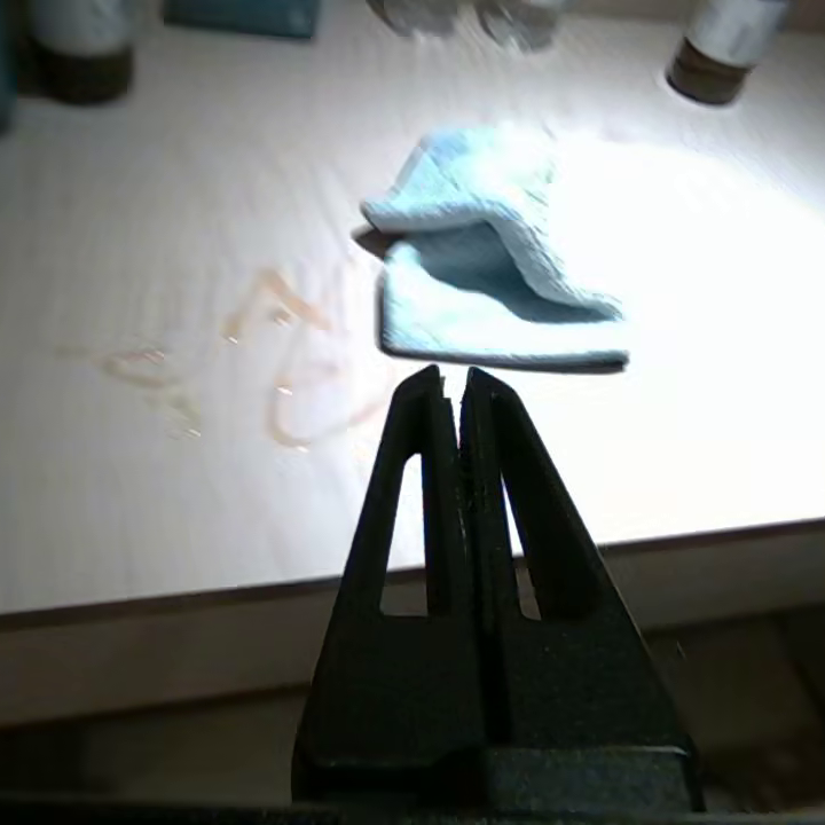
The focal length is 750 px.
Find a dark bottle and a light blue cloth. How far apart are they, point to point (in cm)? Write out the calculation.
Dark bottle: pixel (101, 61), depth ≈ 47.6 cm
Light blue cloth: pixel (482, 299), depth ≈ 43.8 cm
Offset in the image plane ≈ 28.8 cm
Depth offset = 47.6 - 43.8 = 3.8 cm
Total distance = sqrt(offset in the image plane^2 + depth offset^2) = sqrt(28.8^2 + 3.8^2) = 29.0 cm
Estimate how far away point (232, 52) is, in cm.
56.7
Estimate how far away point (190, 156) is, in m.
0.487
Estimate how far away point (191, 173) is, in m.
0.477
